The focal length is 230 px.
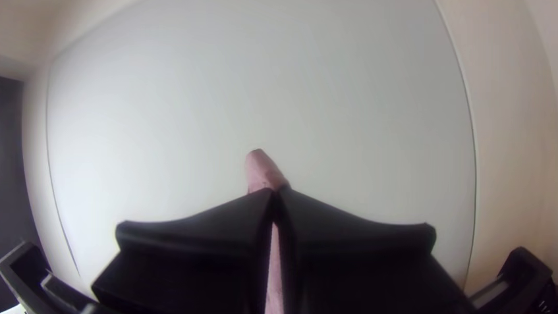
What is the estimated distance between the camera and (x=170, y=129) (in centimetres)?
62.1

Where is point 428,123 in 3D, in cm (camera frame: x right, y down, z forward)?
(44.1, -8.7, 55.6)

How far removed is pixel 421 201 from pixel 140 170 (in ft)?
2.91

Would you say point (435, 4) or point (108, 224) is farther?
point (108, 224)

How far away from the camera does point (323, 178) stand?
0.59 m

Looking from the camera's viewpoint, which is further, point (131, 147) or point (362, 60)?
point (131, 147)

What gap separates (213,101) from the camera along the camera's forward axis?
0.60 meters

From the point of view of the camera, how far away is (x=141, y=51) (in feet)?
2.03

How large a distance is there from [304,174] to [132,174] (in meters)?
0.56

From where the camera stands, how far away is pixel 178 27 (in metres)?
0.60

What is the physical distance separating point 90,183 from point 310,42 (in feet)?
3.18

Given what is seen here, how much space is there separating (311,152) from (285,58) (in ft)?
0.87

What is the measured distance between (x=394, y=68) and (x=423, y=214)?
449mm

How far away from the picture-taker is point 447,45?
522mm

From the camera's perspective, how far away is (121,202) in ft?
2.17

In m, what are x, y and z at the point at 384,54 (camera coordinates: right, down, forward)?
(0.304, -0.284, 0.548)

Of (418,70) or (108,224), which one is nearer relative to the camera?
(418,70)

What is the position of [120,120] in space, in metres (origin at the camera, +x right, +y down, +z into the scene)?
(-0.555, -0.113, 0.642)

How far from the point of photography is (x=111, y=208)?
672mm

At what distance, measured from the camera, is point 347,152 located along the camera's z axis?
58.1 cm

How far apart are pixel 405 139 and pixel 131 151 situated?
853mm
